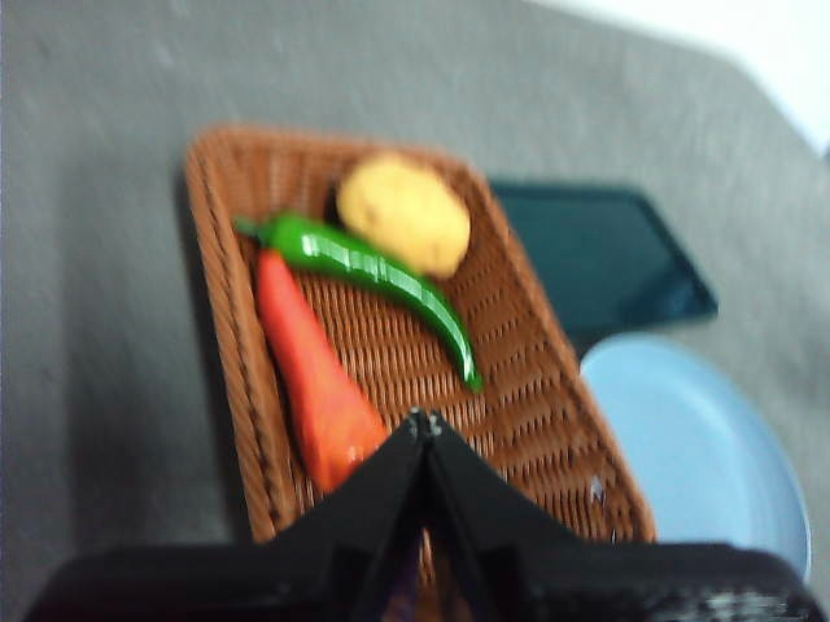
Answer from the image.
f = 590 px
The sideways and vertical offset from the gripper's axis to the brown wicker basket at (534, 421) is 6.3 cm to the right and 10.6 cm down.
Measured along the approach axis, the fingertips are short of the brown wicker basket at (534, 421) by 18.0 cm.
